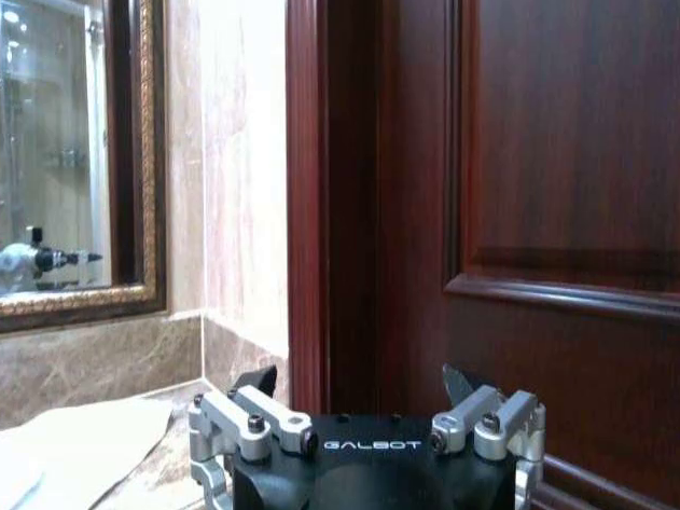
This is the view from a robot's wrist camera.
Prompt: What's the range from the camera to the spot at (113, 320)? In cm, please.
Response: 69.0

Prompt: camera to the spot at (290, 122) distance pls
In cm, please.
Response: 50.3

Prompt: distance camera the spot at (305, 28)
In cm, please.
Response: 47.9

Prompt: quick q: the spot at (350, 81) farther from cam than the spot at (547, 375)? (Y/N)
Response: Y.

